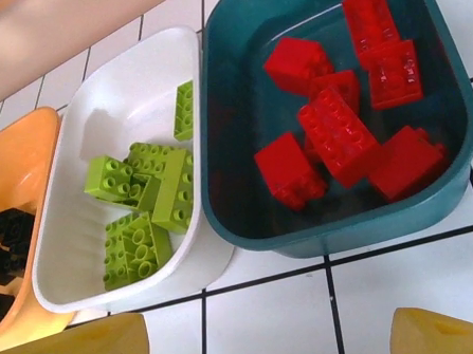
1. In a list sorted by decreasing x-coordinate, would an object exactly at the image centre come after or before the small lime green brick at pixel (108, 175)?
Before.
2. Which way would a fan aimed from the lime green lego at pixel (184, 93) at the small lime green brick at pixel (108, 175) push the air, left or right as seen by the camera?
Left.
